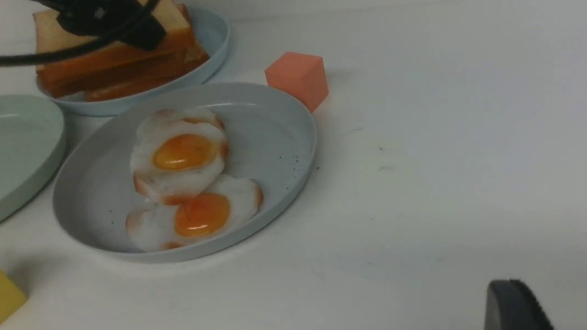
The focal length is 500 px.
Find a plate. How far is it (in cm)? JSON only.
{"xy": [270, 125], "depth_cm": 40.9}
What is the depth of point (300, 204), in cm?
34.3
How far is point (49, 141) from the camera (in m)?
0.434
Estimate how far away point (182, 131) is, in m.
0.389
